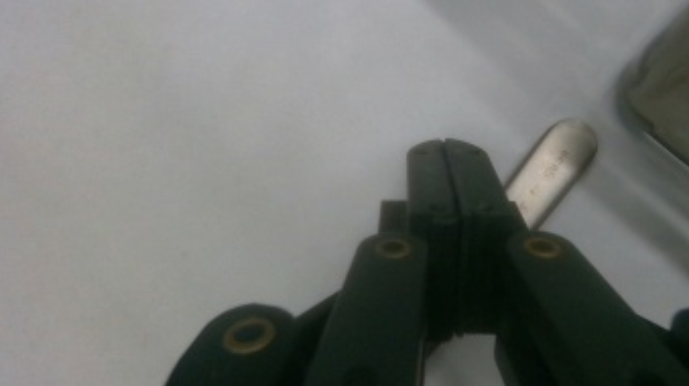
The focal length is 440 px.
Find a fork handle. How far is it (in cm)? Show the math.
Pixel: (551, 169)
Edges: (528, 152), (570, 185)
Size in pixels = √((570 − 528)² + (185 − 152)²) = 53 px
Actual size ≈ 1.3 cm
Depth = focal length × actual size / size in pixels = 440 × 1.3 / 53 = 10.8 cm
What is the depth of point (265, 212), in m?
0.118
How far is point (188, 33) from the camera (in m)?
0.130
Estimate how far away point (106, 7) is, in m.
0.135
